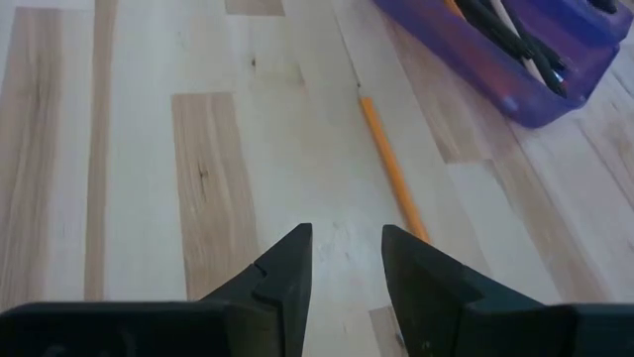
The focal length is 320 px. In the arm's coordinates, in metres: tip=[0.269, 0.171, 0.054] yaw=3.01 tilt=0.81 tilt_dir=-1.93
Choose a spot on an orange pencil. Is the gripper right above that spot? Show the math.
Orange pencil: at (399, 186)
Spot straight below the gripper: (305, 269)
Error right in the image ≈ 0.062 m
Error up in the image ≈ 0.056 m
Image right, in the arm's axes = (cos(yaw), sin(yaw)) = (cos(3.01), sin(3.01)) = (-0.991, 0.131)
Image up, in the arm's axes = (-sin(yaw), cos(yaw)) = (-0.131, -0.991)
Move = error right × image right + error up × image up = 0.062 × (-0.991, 0.131) + 0.056 × (-0.131, -0.991) = (-0.069, -0.047) m
Goal = tip + move = (0.269, 0.171) + (-0.069, -0.047) = (0.200, 0.124) m
Distance to move = √((-0.069)² + (-0.047)²) = 0.083 m
Lined up (within 0.02 m)? 0.083 ≥ 0.02, so no
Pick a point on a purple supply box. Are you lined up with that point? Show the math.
Purple supply box: at (581, 33)
Spot straight below the gripper: (305, 269)
Error right in the image ≈ 0.262 m
Error up in the image ≈ 0.227 m
Image right, in the arm's axes = (cos(yaw), sin(yaw)) = (cos(3.01), sin(3.01)) = (-0.991, 0.131)
Image up, in the arm's axes = (-sin(yaw), cos(yaw)) = (-0.131, -0.991)
Move = error right × image right + error up × image up = 0.262 × (-0.991, 0.131) + 0.227 × (-0.131, -0.991) = (-0.289, -0.191) m
Goal = tip + move = (0.269, 0.171) + (-0.289, -0.191) = (-0.020, -0.020) m
Distance to move = √((-0.289)² + (-0.191)²) = 0.346 m
Lined up (within 0.02 m)? 0.346 ≥ 0.02, so no
